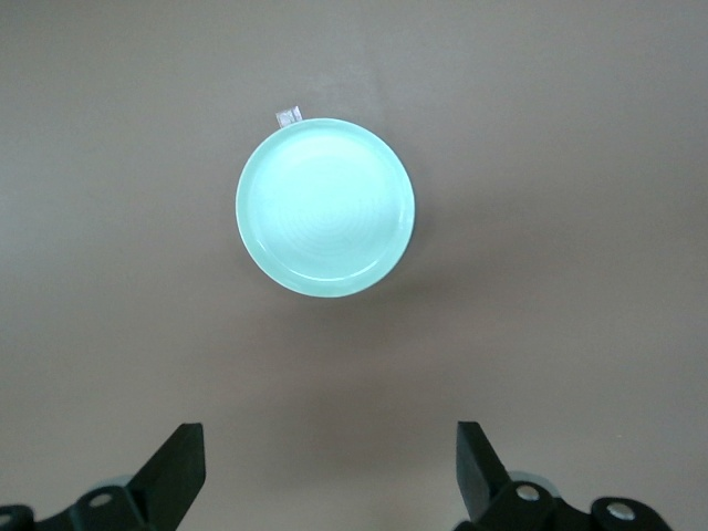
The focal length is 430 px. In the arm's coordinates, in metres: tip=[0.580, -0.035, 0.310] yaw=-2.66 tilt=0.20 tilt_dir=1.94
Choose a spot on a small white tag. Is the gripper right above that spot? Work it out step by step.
Small white tag: pixel (289, 114)
Where the gripper would land: (353, 246)
Error right in the picture ≈ -0.062 m
Error up in the picture ≈ 0.136 m
Picture right, in the arm's axes = (cos(yaw), sin(yaw)) = (cos(-2.66), sin(-2.66)) = (-0.886, -0.463)
Picture up, in the arm's axes = (-sin(yaw), cos(yaw)) = (0.463, -0.886)
Move = error right × picture right + error up × picture up = -0.062 × (-0.886, -0.463) + 0.136 × (0.463, -0.886) = (0.118, -0.092) m
Goal = tip + move = (0.580, -0.035) + (0.118, -0.092) = (0.698, -0.127) m
Length of the move = √(0.118² + (-0.092)²) = 0.150 m
Lined up (within 0.02 m)? 0.150 ≥ 0.02, so no
